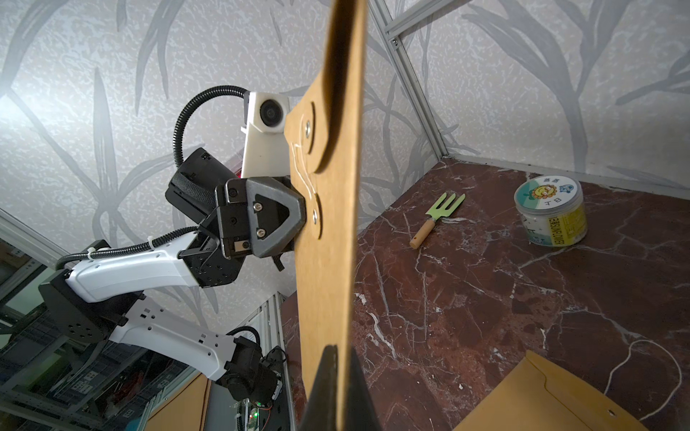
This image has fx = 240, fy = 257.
(1) What is the fingertip distance to the jar?
Solution: approximately 43.4 cm
